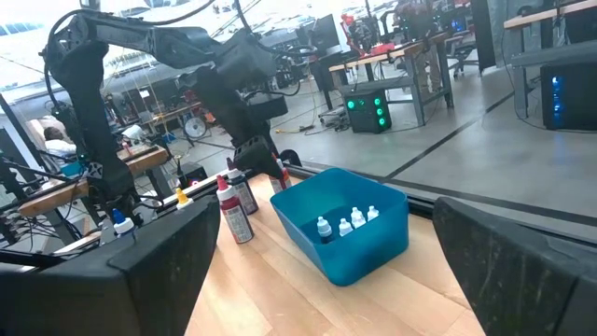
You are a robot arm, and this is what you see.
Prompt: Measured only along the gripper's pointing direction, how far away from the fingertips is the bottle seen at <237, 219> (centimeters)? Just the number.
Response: 33.3

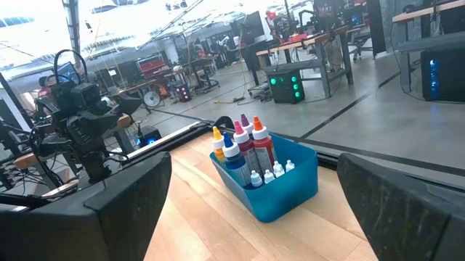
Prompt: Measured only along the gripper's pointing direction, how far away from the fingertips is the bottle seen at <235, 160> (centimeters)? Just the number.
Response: 24.0

